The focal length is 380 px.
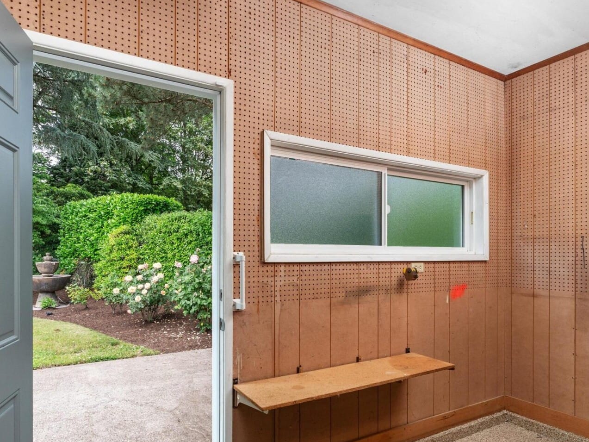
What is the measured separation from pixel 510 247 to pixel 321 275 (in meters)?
1.79

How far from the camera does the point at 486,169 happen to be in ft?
9.92

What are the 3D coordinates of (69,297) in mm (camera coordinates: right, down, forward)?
(-3671, 1249, 5923)

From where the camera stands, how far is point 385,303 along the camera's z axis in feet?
7.92

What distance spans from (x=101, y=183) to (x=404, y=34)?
559 centimetres

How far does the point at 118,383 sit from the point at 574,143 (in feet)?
14.6

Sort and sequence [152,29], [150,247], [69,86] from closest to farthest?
[152,29] → [69,86] → [150,247]

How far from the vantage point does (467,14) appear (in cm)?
239

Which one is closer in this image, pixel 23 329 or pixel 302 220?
pixel 23 329

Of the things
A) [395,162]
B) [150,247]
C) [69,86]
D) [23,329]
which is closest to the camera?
[23,329]

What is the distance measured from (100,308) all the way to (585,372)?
607cm

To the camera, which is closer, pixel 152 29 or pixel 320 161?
pixel 152 29

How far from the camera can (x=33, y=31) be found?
1.51 meters

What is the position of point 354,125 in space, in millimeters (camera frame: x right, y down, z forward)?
(357, -571, 2389)

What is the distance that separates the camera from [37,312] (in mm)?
5652

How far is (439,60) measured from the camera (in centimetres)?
282

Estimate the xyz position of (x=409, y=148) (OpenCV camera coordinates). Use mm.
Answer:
(762, -474, 2623)

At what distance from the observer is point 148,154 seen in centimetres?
632

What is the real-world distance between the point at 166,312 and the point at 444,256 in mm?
4491

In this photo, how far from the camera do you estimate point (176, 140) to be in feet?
21.0

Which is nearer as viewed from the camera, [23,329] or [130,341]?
[23,329]

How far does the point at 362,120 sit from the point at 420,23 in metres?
0.70

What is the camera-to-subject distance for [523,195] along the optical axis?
3.05 m
